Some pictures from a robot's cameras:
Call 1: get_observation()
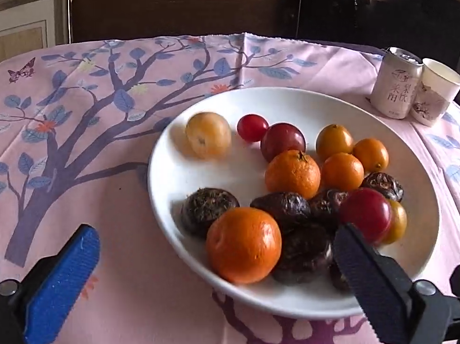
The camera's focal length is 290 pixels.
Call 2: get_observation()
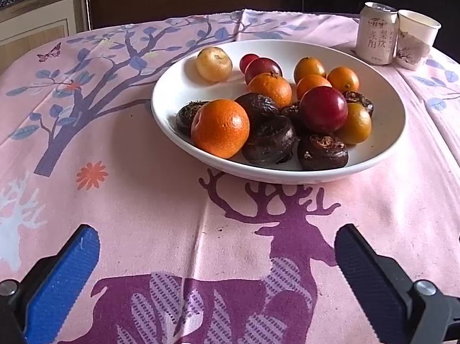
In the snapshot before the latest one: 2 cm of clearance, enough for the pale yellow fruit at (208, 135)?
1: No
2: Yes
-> 1
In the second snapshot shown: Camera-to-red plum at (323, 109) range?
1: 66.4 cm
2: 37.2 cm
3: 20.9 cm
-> 3
